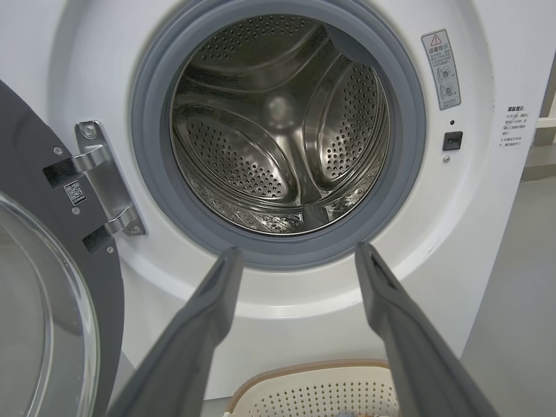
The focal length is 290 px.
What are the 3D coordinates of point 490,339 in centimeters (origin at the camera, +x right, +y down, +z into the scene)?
(44.7, 27.7, 55.8)

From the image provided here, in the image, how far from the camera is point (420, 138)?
31.2cm

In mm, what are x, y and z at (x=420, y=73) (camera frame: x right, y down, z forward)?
(147, -140, 280)

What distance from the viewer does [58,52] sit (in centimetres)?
25.2

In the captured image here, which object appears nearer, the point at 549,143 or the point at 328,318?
the point at 328,318

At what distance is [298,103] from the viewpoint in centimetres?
58.7

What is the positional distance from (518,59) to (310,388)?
514 millimetres

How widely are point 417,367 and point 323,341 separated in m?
0.44

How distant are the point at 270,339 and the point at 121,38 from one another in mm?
421

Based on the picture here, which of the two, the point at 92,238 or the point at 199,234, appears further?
the point at 199,234

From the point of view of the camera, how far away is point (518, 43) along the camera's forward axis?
24.8 cm

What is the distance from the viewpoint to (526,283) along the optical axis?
669 mm

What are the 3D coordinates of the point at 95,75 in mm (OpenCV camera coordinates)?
(-167, -122, 271)

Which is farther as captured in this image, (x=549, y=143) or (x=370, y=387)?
(x=549, y=143)

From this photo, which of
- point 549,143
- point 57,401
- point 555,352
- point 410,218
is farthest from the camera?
point 549,143

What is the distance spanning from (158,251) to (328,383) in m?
0.33

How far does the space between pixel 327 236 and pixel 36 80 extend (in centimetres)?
35.1

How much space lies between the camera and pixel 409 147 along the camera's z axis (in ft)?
1.04

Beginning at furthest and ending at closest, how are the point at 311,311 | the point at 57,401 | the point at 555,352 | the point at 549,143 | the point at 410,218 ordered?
the point at 549,143, the point at 555,352, the point at 311,311, the point at 410,218, the point at 57,401

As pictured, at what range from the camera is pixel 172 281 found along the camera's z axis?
39.7 centimetres

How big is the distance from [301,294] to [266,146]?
32.0 cm

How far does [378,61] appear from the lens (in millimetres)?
275

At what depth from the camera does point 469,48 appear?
0.26 metres
